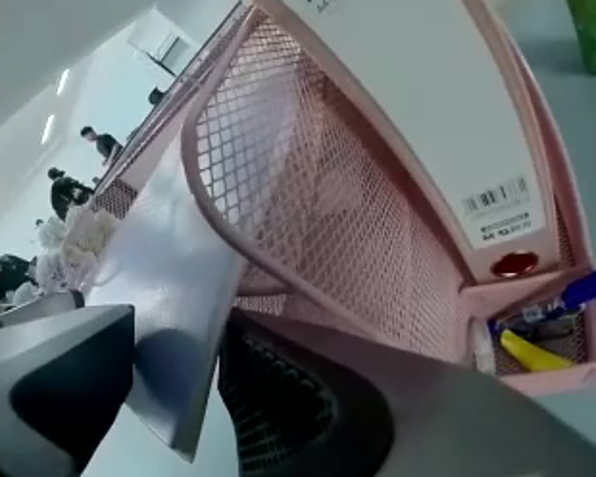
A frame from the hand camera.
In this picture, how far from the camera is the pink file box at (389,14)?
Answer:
about 7.7 centimeters
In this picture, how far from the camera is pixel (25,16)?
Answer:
about 148.0 centimeters
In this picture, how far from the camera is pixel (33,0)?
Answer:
about 147.6 centimeters
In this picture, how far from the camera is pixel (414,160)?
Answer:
about 12.8 centimeters
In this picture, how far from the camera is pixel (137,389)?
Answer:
about 7.8 centimeters
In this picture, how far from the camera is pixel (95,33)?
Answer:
about 249.2 centimeters
